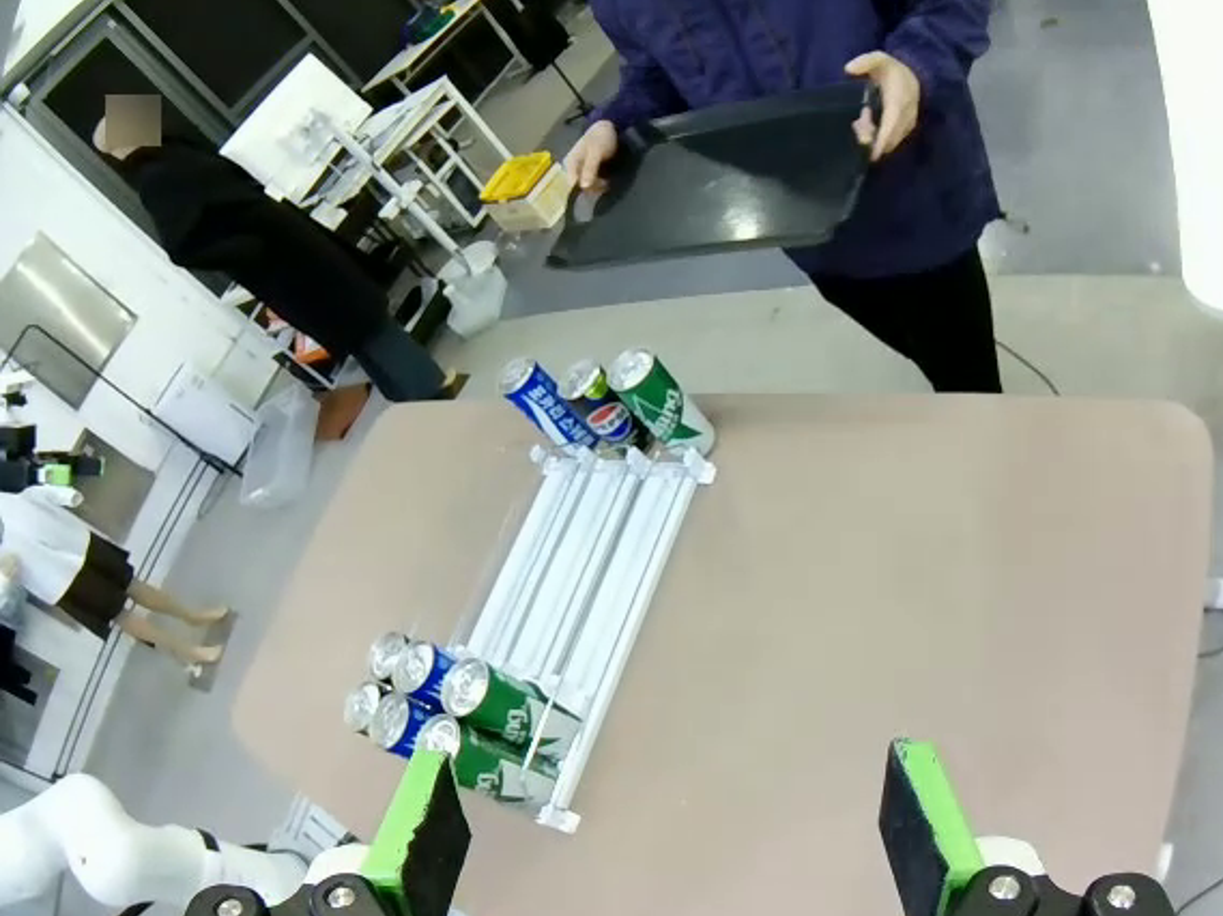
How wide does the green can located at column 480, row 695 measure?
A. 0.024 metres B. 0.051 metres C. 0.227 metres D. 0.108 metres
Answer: B
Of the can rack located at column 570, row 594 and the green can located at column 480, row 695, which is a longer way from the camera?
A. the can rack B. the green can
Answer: A
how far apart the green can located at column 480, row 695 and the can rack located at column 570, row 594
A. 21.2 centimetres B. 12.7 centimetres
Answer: A
